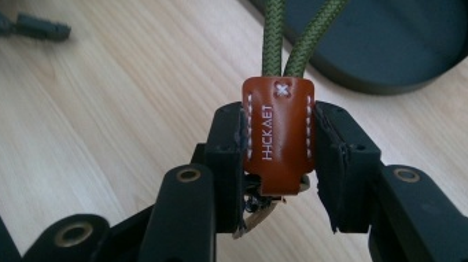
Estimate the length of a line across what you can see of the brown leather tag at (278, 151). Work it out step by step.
True size ≈ 3.6 cm
Edge pixels: (278, 77), (278, 195)
Apparent size = 195 - 77 = 118 px
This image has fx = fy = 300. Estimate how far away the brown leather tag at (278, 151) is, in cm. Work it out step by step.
Distance = focal length · true size / apparent size = 300 · 3.6 / 118 = 9.2 cm
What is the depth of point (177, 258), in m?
0.048
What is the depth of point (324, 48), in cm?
25.7
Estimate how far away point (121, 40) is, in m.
0.279
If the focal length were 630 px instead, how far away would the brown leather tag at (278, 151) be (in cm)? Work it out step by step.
Distance = focal length · true size / apparent size = 630 · 3.6 / 118 = 19.2 cm
